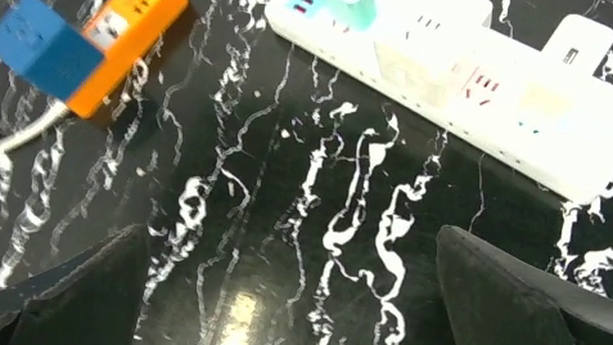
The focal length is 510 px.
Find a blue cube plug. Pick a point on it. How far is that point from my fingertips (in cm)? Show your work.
Where the fingertips would meet: at (290, 240), depth: about 14.9 cm
Blue cube plug: at (36, 43), depth: about 41.4 cm
Ahead = object depth - fingertip depth = 41.4 - 14.9 = 26.5 cm
Right of the fingertips: about -21.4 cm
Down from the fingertips: about -12.8 cm
Total distance = sqrt(ahead^2 + right^2 + down^2) = sqrt(26.5^2 + (-21.4)^2 + (-12.8)^2) = 36.4 cm
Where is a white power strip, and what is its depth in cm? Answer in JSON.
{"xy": [418, 40], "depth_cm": 32.7}
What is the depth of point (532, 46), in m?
0.399
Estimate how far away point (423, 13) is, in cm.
33.1
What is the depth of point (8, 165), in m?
0.492
